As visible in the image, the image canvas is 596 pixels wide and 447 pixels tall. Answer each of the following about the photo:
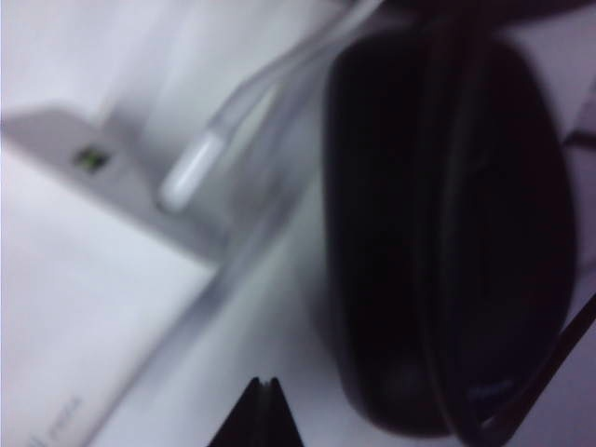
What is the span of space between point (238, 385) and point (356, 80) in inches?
3.73

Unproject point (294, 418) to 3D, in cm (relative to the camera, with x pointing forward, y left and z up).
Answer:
(13.7, 0.3, -6.3)

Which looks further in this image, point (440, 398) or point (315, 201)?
point (315, 201)

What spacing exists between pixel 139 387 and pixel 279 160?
7.8 centimetres

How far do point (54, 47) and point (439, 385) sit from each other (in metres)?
0.118

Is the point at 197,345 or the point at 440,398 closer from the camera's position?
the point at 440,398

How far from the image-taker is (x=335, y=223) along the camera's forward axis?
9.7 cm

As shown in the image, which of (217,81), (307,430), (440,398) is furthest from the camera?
(307,430)

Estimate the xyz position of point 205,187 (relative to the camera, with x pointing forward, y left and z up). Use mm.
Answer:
(118, 27, 10)

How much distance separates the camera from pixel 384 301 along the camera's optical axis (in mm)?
97

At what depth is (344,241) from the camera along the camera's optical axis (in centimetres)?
9.7

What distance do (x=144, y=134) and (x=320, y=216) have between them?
0.175ft

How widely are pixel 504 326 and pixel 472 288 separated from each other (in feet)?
0.048

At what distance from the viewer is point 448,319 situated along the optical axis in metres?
0.080

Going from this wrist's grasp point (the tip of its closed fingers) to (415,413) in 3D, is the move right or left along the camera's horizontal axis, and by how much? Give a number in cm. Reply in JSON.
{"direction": "right", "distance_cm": 3.7}

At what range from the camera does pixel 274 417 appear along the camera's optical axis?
82 millimetres

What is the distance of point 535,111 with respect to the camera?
0.105 metres

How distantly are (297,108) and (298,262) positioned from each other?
0.045 metres

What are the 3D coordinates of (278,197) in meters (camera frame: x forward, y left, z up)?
(0.122, 0.007, 0.007)

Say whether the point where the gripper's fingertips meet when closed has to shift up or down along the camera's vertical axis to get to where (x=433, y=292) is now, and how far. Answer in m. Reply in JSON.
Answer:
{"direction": "up", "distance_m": 0.024}

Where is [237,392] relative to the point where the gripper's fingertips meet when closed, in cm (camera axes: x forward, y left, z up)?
(3.6, 1.1, -1.6)

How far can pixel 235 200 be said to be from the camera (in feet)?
0.393

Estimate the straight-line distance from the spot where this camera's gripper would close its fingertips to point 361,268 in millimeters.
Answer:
35

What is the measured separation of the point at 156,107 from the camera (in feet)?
0.365

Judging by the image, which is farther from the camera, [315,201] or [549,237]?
[315,201]

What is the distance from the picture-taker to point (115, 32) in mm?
106

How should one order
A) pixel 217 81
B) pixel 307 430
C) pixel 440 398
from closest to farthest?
pixel 440 398 → pixel 217 81 → pixel 307 430
